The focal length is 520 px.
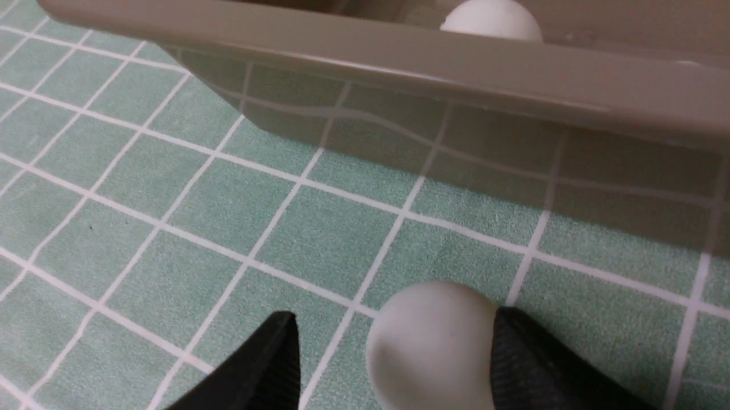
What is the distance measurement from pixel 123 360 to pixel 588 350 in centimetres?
17.7

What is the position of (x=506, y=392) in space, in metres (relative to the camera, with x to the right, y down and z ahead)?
(0.026, 0.036, 0.104)

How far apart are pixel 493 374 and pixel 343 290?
3.69 inches

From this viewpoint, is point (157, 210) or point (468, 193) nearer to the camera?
point (468, 193)

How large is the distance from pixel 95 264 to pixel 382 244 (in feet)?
0.465

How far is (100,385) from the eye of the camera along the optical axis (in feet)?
0.680

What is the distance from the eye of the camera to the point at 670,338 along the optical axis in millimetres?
159

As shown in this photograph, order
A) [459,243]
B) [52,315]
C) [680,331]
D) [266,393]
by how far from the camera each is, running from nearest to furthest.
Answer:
[266,393] < [680,331] < [459,243] < [52,315]

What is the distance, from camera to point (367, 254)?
0.673ft

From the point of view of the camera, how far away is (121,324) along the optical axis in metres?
0.222

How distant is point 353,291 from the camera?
7.78 inches

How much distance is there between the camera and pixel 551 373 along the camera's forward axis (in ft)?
0.279

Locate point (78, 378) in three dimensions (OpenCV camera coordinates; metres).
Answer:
(-0.121, 0.067, 0.212)

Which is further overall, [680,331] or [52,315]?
[52,315]

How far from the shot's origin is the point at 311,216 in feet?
0.735

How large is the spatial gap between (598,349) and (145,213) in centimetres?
21.0

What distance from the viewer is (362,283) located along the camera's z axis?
19.9cm

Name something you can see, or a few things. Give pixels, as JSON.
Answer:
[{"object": "small white ball", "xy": [430, 341]}]
